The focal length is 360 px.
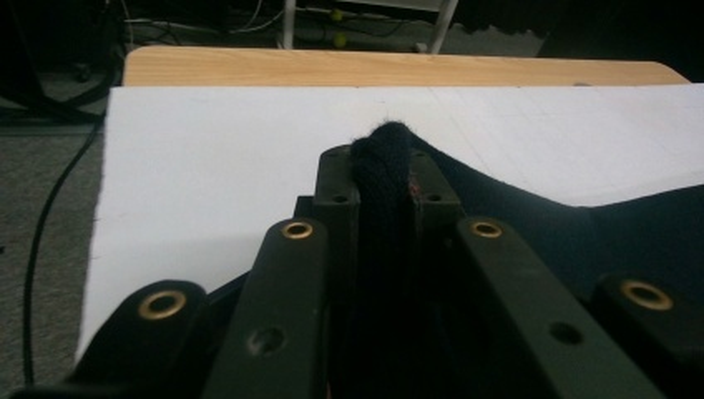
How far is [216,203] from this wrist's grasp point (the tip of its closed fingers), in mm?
149

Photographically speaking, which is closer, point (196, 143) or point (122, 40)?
point (196, 143)

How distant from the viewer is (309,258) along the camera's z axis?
0.069 metres

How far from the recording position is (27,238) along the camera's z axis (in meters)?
0.894

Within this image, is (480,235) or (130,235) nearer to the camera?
(480,235)

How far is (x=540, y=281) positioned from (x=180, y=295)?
2.48 inches

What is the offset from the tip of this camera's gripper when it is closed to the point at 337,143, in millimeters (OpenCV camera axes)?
(-16, -40, 178)

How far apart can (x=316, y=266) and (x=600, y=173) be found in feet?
1.177

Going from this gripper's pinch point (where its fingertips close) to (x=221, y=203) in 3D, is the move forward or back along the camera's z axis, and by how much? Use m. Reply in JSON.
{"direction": "forward", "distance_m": 0.119}

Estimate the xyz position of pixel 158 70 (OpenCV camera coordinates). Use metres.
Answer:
(-0.178, -0.119, 0.329)

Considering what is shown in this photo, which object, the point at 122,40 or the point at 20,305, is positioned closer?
the point at 20,305

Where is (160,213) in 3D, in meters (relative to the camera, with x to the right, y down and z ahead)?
(-0.115, 0.008, 0.214)

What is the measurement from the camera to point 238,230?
217mm

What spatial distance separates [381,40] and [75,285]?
1.667 metres

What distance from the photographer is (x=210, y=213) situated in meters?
0.220

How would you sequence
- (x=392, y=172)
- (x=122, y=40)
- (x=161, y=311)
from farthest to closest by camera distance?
(x=122, y=40)
(x=392, y=172)
(x=161, y=311)

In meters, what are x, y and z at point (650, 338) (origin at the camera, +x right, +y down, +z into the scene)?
(0.045, 0.021, 0.054)

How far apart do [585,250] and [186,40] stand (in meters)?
1.681

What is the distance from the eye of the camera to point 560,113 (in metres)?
0.392

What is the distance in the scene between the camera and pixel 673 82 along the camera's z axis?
0.562 metres

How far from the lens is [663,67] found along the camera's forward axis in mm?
606

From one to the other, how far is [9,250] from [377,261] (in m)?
1.145

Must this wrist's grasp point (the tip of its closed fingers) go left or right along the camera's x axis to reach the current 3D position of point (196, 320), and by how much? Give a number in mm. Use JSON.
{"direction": "left", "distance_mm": 30}

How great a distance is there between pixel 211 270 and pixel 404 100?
23.6 cm

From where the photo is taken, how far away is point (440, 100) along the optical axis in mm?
358

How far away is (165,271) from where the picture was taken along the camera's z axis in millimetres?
192

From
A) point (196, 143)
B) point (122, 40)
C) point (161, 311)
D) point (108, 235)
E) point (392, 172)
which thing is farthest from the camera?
point (122, 40)
